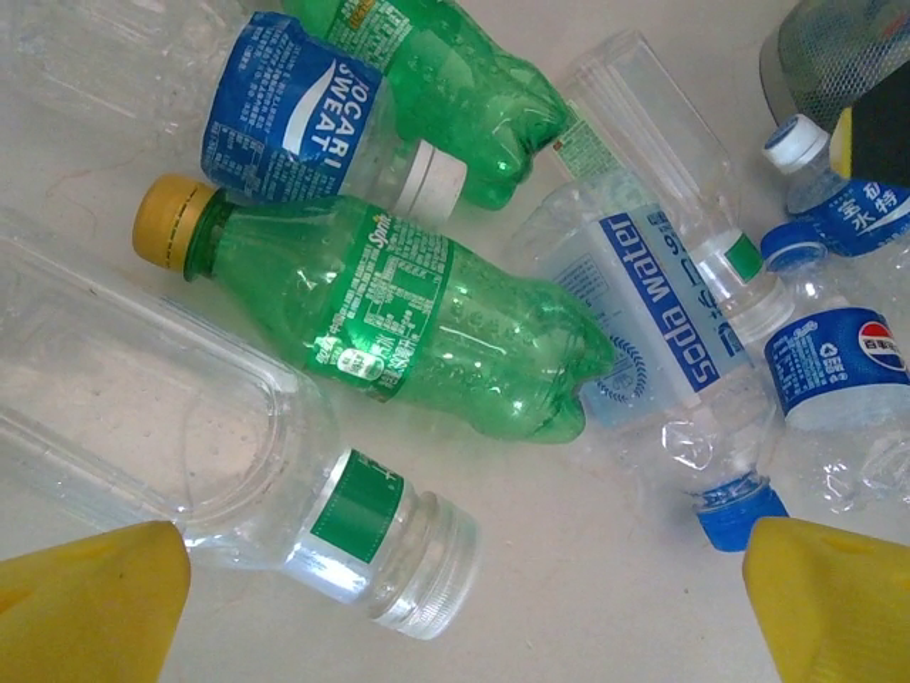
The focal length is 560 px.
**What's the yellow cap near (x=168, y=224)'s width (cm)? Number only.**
1.7

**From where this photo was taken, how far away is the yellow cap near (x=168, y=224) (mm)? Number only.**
166

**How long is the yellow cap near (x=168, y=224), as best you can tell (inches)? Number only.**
1.1

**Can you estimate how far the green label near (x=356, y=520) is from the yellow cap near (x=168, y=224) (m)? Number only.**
0.103

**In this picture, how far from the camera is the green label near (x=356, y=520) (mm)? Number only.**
151

